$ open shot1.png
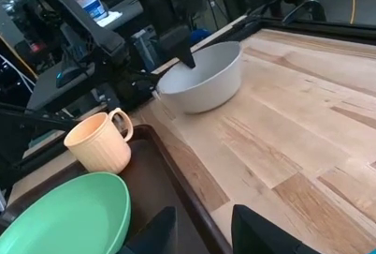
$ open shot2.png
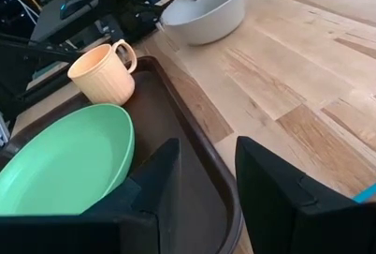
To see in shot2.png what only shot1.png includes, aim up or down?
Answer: up
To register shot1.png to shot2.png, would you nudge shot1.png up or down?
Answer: up
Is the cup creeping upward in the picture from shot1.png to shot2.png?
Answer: yes
